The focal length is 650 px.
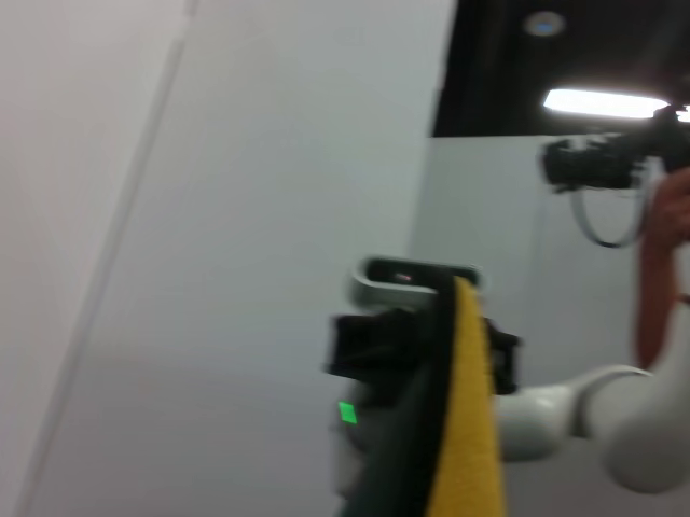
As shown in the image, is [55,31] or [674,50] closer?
[55,31]

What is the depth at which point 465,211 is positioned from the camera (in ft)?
4.80

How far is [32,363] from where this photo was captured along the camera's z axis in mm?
747

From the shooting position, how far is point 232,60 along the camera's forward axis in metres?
0.99

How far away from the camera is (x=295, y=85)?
3.229 feet

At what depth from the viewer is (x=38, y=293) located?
73.8 cm

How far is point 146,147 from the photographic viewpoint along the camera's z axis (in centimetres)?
94.2

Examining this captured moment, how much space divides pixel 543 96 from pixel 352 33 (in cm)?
310.7

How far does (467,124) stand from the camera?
4.07 m

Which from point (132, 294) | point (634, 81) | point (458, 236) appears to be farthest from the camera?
point (634, 81)

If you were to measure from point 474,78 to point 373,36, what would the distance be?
309.3cm

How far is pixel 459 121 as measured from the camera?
4.06 m

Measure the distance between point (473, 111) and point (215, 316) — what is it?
11.478ft

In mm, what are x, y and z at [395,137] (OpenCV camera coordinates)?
(84, -183, 962)

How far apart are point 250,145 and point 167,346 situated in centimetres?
30.9

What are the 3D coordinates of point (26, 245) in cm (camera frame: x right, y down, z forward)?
(-33.0, -1.8, 70.2)

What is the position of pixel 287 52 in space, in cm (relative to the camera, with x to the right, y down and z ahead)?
(-7.7, -31.9, 100.1)

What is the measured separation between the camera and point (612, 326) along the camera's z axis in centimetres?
133.4

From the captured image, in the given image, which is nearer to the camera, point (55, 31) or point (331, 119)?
point (55, 31)

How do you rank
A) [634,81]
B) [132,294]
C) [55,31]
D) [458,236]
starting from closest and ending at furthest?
1. [55,31]
2. [132,294]
3. [458,236]
4. [634,81]

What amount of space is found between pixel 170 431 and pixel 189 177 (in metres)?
0.35

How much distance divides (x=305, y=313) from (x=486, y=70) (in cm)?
336.7

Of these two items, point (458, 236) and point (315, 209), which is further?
point (458, 236)
